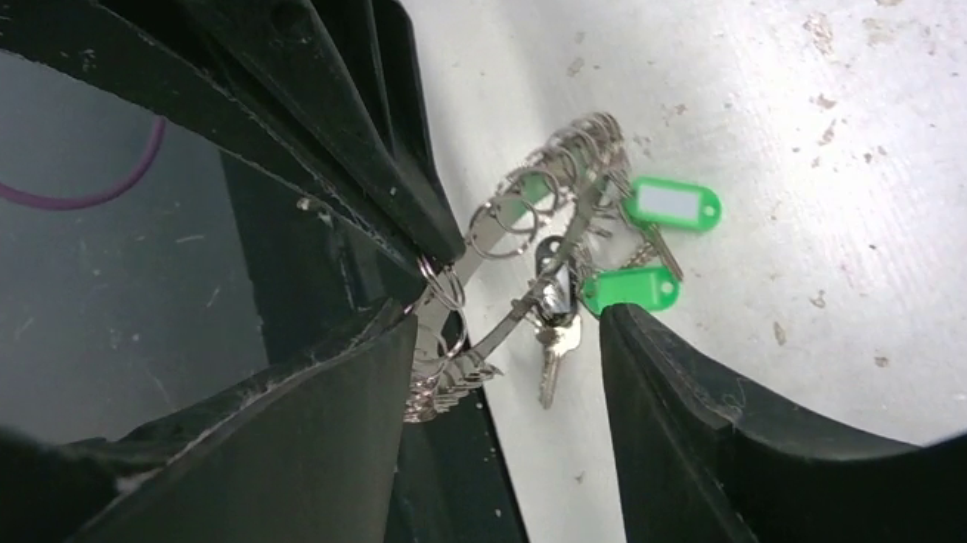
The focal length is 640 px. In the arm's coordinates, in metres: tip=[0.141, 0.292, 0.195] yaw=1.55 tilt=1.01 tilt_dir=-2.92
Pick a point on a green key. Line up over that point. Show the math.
Green key: pixel (666, 202)
Where the gripper would land: (642, 301)
Gap right in the image ~ 0.014 m
Gap up in the image ~ 0.049 m
Image right, in the arm's axes = (cos(yaw), sin(yaw)) = (cos(1.55), sin(1.55)) = (0.021, 1.000)
Image up, in the arm's axes = (-sin(yaw), cos(yaw)) = (-1.000, 0.021)
Move = gap right * image right + gap up * image up = 0.014 * (0.021, 1.000) + 0.049 * (-1.000, 0.021) = (-0.049, 0.015) m
Goal = tip + move = (0.141, 0.292) + (-0.049, 0.015) = (0.092, 0.307) m
Distance to move = sqrt((-0.049)**2 + 0.015**2) = 0.051 m
Lined up to begin with (within 0.02 m)? 0.051 >= 0.02, so no
